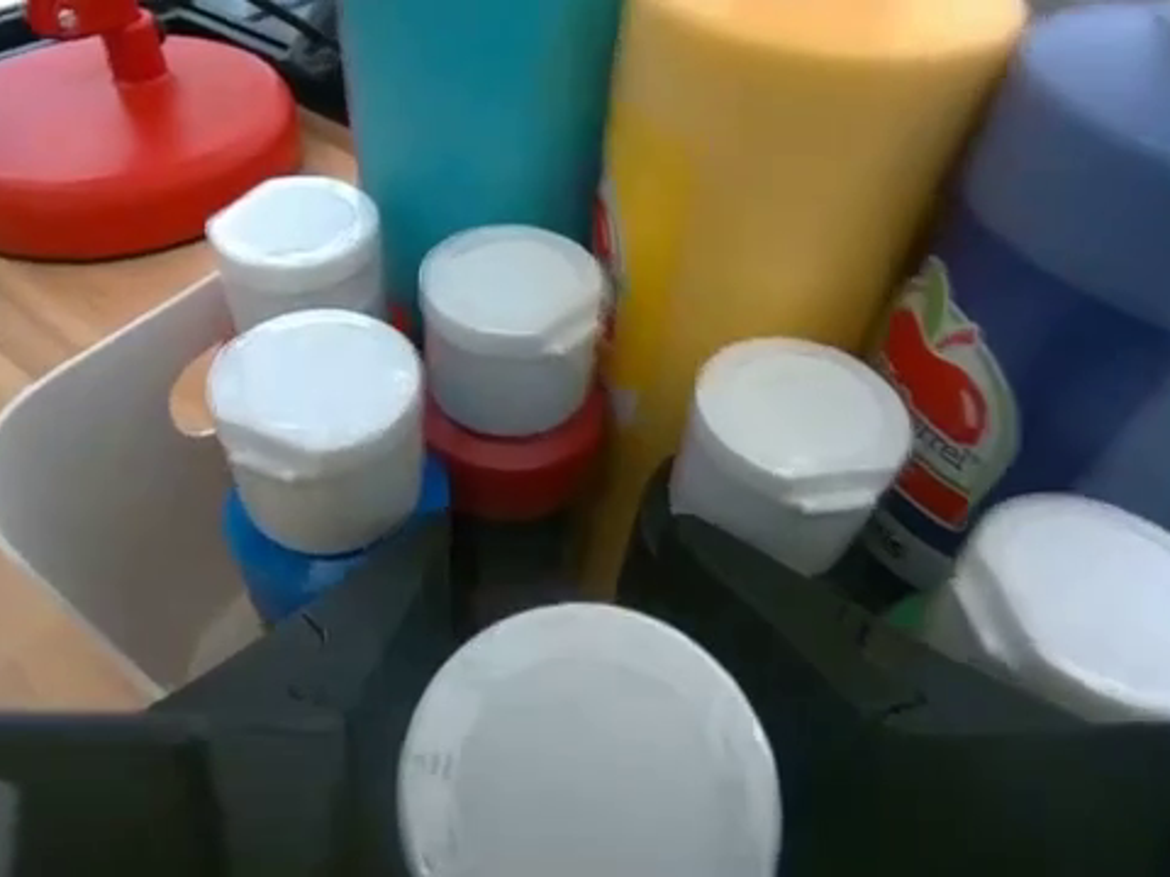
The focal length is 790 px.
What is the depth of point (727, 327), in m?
0.112
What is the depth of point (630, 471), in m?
0.138
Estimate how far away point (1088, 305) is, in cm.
8.4
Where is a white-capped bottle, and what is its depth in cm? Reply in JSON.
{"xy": [583, 744], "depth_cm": 6.5}
